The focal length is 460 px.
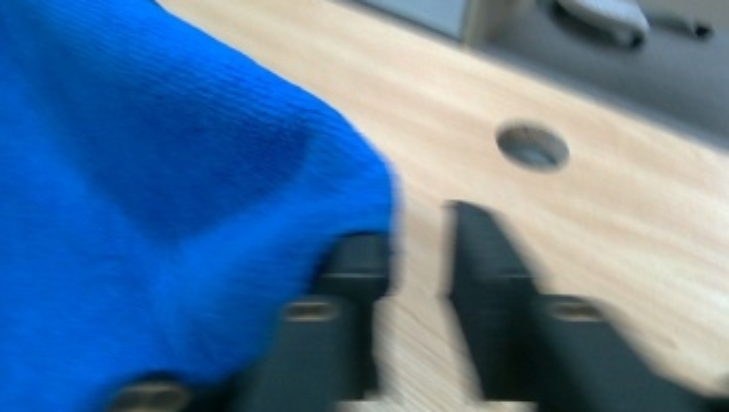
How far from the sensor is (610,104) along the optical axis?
4.601 feet

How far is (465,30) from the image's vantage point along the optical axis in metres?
1.492

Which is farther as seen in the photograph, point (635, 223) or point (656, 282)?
point (635, 223)

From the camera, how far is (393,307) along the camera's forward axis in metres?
0.220

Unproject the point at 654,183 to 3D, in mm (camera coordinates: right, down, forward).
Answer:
(188, -14, 290)

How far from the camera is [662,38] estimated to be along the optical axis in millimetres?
1702

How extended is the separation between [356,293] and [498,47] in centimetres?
170.1

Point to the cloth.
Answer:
[110, 169]

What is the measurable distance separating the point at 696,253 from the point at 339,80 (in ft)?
0.856

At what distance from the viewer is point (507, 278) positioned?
0.245ft

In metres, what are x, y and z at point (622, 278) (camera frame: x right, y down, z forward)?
(0.137, 0.039, 0.238)

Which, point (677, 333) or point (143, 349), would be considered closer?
point (143, 349)

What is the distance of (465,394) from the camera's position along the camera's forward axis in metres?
0.194

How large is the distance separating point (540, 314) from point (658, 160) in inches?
11.76

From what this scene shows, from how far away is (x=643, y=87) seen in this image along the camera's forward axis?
1478mm

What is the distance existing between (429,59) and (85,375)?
31.9cm

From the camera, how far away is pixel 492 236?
89 mm

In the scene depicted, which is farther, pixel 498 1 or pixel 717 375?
pixel 498 1
